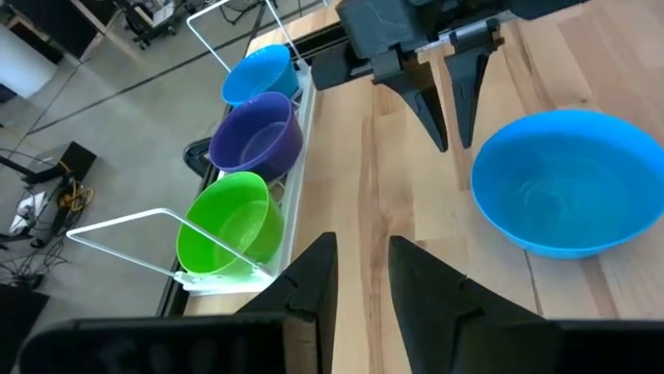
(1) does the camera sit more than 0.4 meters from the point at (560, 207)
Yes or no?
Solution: No
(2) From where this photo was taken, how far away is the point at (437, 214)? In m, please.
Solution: It's about 0.313 meters away.
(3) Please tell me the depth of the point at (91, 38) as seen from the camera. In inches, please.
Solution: 174.1 inches.
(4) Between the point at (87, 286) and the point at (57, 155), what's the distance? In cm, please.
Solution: 132.2 centimeters
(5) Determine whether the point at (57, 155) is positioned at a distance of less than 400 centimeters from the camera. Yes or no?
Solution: Yes
